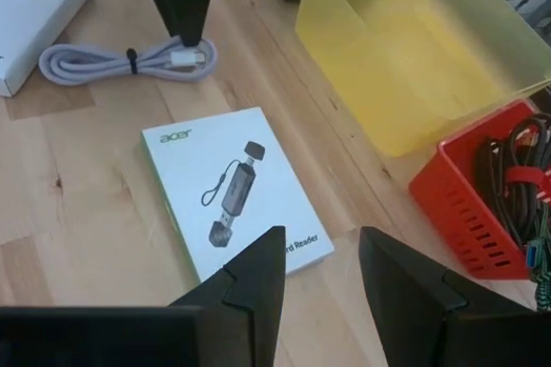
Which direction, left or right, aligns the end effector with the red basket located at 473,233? right
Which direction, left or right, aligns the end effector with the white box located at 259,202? left
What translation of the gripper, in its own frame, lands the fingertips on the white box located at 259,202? 3.1 cm to the left / 3.2 cm down / 9.7 cm forward
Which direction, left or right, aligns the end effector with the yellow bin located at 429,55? right
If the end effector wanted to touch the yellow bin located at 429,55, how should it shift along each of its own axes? 15.4 cm to the right / 5.2 cm up / 33.7 cm forward
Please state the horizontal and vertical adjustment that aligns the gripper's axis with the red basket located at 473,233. 11.9 cm to the right / 6.6 cm down
